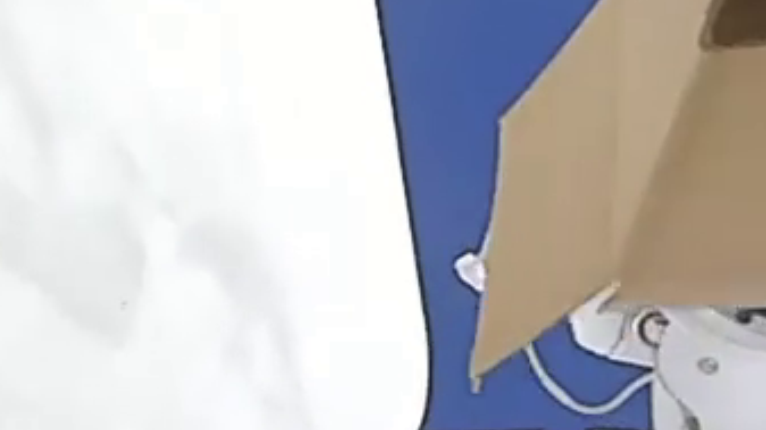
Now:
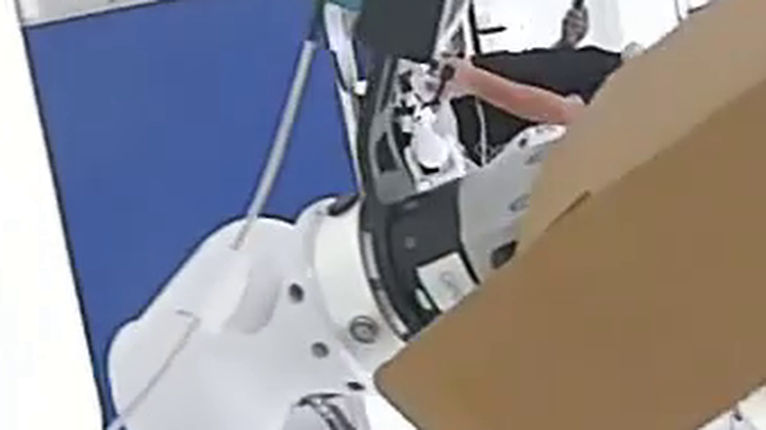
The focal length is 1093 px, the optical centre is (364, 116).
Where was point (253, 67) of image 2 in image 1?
out of view
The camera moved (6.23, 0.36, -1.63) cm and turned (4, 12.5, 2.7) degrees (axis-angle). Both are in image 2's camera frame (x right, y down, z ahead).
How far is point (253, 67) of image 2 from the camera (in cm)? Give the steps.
Match in image 1: out of view, so can't triangulate
Depth by eye ≈ 120.4 cm
